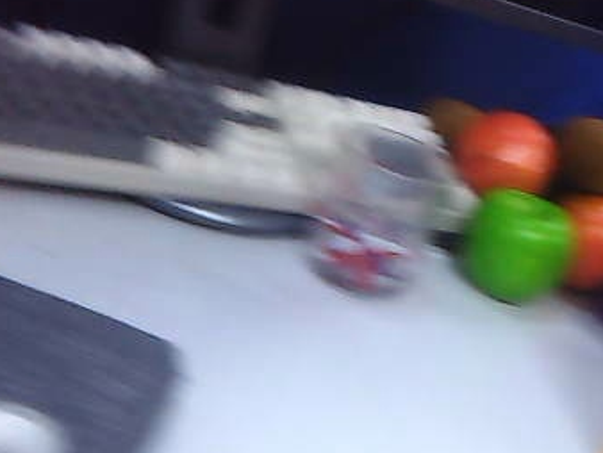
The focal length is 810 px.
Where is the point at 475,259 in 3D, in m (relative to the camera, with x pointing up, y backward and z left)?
(-0.023, -0.571, -0.124)

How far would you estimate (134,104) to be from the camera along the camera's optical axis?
1.824 feet

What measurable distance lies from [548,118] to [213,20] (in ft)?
1.189

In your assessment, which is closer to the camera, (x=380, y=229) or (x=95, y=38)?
(x=380, y=229)

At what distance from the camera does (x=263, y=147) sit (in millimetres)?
572

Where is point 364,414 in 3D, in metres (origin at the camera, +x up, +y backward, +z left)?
(-0.098, -0.415, -0.032)

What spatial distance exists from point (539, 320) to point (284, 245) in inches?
7.48

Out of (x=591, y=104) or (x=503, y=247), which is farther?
(x=591, y=104)

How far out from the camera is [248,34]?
637mm

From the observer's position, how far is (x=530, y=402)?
1.533ft

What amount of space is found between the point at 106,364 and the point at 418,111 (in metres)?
0.471

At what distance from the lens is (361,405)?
42.2 cm

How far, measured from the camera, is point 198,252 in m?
0.510

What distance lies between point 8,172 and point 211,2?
0.677 ft

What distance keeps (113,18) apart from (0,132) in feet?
0.627

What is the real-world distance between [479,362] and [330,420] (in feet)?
0.421

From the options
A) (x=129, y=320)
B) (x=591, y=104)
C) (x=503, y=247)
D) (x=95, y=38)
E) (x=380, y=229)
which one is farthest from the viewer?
(x=591, y=104)

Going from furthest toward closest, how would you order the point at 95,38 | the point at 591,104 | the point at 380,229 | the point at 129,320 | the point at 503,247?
the point at 591,104, the point at 95,38, the point at 503,247, the point at 380,229, the point at 129,320

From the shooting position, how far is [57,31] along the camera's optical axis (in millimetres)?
644

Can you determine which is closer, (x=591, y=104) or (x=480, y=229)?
(x=480, y=229)

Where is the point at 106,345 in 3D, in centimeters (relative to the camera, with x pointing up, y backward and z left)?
(-5.3, -37.1, 8.5)

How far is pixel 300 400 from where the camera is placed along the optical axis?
412 mm

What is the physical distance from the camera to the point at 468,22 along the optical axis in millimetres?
721
